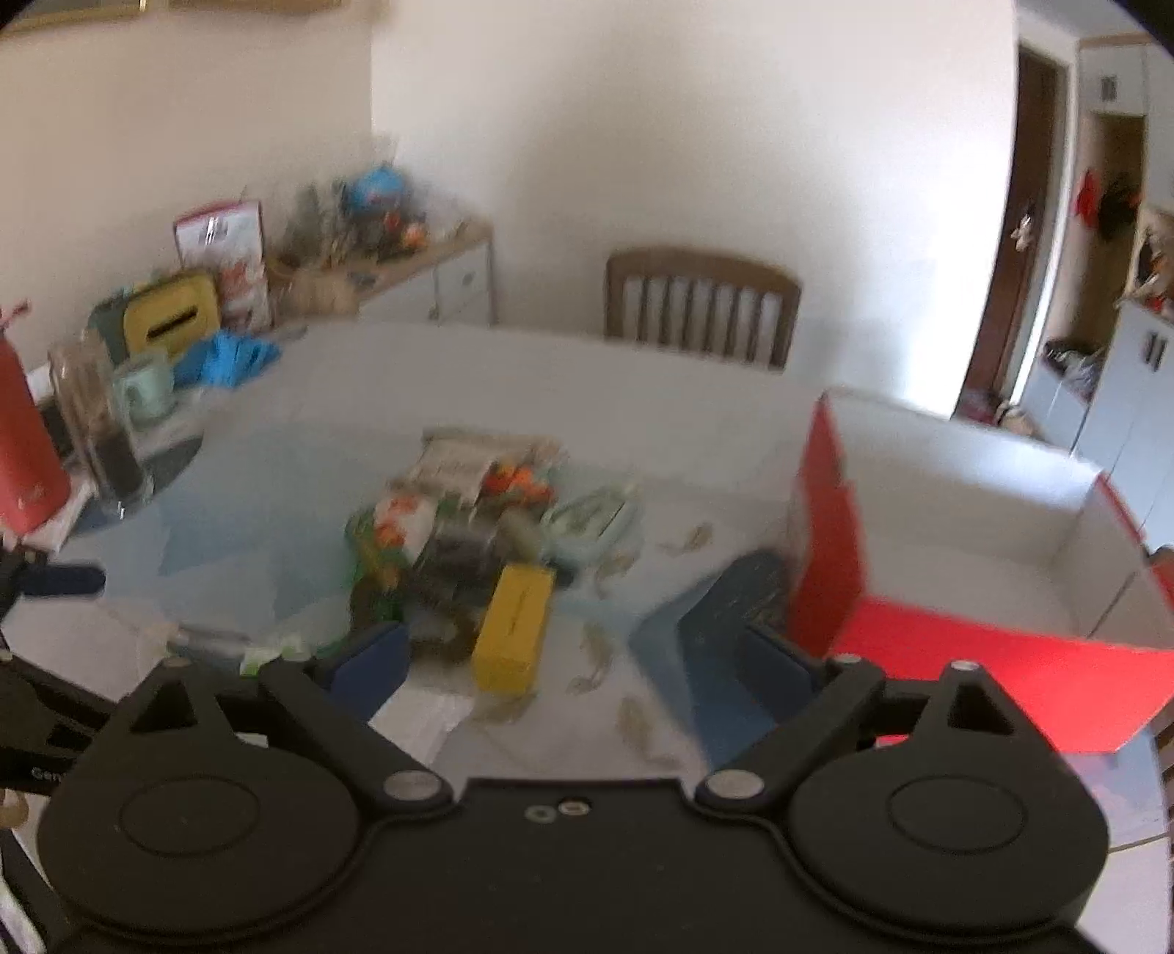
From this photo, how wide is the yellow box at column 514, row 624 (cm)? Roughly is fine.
About 3 cm.
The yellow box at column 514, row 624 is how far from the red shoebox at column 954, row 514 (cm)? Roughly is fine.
approx 36 cm
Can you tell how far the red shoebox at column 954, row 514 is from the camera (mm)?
About 370 mm from the camera.
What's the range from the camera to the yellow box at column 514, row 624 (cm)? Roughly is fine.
Around 29 cm.
